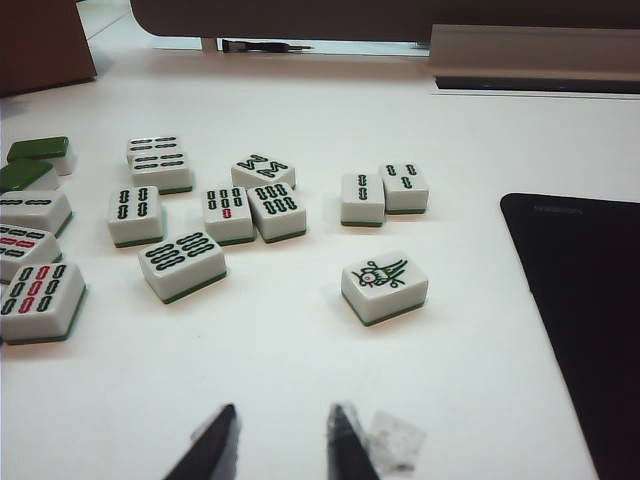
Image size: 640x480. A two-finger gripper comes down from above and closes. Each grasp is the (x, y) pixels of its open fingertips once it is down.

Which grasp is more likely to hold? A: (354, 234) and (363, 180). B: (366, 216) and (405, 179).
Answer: A

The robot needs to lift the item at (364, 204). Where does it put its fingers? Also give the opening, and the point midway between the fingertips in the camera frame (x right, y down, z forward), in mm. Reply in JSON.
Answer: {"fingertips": [[335, 185], [363, 233]], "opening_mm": 69, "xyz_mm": [15, -26, 354]}

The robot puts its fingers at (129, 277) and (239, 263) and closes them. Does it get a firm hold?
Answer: Yes

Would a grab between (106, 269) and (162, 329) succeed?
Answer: No

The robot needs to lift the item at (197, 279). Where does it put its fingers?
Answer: [[114, 300], [247, 250]]

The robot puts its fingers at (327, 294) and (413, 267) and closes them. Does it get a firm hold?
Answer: Yes

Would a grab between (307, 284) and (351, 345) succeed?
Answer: No

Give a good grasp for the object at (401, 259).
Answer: [[352, 257], [406, 342]]

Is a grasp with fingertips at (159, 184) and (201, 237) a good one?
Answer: No

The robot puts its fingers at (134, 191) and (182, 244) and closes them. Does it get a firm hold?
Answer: No

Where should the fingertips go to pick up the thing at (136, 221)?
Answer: [[98, 227], [180, 217]]

